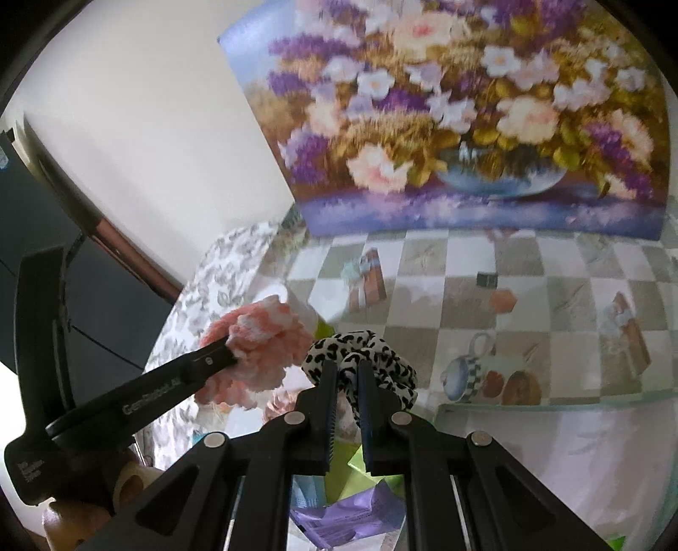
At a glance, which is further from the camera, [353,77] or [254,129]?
[254,129]

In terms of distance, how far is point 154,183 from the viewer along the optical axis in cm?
60.1

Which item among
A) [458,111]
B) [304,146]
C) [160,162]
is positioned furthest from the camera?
[160,162]

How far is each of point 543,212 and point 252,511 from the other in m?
0.374

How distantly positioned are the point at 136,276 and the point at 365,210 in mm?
1434

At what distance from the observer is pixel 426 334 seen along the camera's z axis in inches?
10.51

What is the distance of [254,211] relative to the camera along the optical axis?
1.918ft

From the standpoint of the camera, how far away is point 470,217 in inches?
11.88

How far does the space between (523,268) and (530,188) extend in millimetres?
101

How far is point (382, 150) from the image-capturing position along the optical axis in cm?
28.8

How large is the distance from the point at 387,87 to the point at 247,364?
1.027 ft

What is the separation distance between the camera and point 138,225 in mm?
875

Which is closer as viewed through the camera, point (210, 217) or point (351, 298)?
point (351, 298)

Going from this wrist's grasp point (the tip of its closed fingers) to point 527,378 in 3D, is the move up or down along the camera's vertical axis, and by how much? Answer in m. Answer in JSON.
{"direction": "down", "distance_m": 0.039}

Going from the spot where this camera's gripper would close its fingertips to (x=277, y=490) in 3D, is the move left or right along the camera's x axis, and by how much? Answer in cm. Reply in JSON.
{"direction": "left", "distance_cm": 1.6}

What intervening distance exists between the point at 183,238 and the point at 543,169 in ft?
3.413

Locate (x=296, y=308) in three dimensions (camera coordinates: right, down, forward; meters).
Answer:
(-0.044, 0.009, 0.244)

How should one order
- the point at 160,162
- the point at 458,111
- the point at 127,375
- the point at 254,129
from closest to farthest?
the point at 458,111 < the point at 254,129 < the point at 160,162 < the point at 127,375

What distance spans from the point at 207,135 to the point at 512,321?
62.8 centimetres

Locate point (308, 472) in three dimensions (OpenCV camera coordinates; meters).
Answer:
(-0.010, 0.051, 0.063)

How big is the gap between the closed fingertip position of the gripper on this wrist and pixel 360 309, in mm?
196

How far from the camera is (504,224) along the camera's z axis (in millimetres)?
286

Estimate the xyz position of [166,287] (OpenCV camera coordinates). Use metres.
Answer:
(-1.053, -0.067, 1.290)

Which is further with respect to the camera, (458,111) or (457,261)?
(457,261)

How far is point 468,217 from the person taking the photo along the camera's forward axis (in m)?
0.304

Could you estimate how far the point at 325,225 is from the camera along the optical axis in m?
0.416

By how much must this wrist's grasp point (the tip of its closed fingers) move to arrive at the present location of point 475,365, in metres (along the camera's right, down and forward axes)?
(0.127, 0.029, 0.096)
